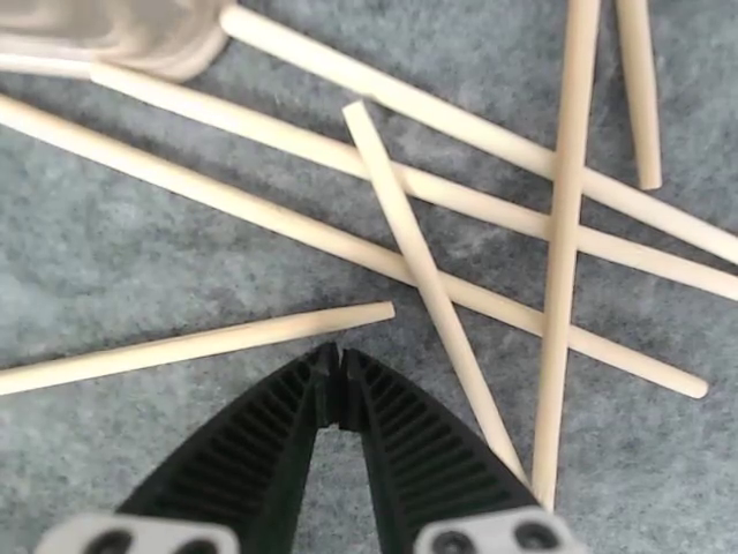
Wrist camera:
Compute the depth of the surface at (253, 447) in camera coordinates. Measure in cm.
9.0
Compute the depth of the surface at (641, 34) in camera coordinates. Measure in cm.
11.1
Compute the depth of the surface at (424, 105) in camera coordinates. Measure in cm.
11.0
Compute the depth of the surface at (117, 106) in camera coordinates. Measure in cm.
10.8
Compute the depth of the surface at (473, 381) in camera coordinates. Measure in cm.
12.5
